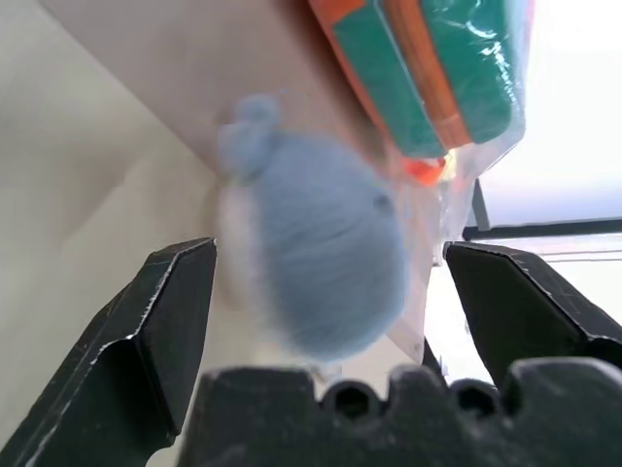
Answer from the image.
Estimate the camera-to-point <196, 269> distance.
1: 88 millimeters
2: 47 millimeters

1

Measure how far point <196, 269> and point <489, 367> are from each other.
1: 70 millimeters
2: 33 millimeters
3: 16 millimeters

1

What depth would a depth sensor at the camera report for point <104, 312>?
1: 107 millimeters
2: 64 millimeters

2

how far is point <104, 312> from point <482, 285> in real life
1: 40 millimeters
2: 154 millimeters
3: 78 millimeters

3

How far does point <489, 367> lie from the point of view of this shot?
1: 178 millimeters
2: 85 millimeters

2

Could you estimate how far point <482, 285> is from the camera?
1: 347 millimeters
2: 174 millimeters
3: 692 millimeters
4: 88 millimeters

4

